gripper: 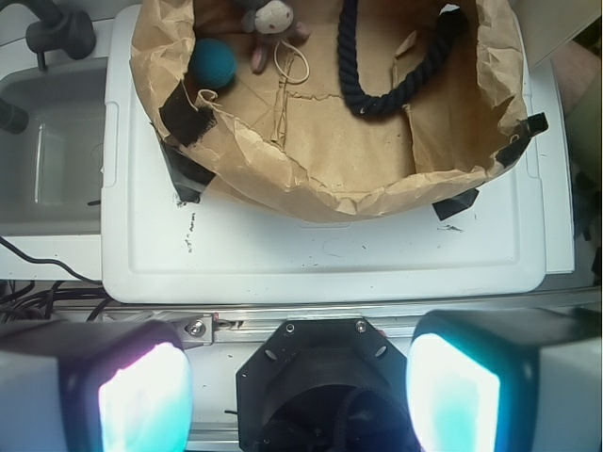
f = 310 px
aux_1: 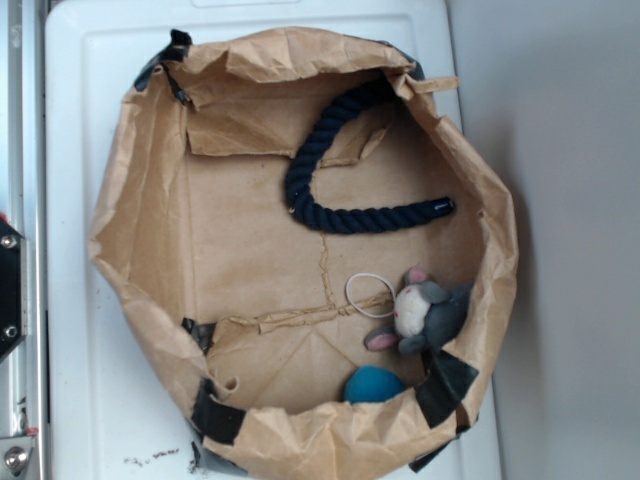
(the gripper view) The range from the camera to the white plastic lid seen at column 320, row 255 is 28 cm.
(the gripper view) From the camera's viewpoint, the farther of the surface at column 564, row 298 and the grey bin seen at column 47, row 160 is the grey bin seen at column 47, row 160.
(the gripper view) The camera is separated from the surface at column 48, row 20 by 28 cm.
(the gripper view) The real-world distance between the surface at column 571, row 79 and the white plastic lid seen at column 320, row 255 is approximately 33 cm.
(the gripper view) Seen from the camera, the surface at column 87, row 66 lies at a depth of 31 cm.
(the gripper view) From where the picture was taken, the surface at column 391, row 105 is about 27 cm away.
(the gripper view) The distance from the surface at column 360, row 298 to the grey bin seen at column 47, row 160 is 35 cm.
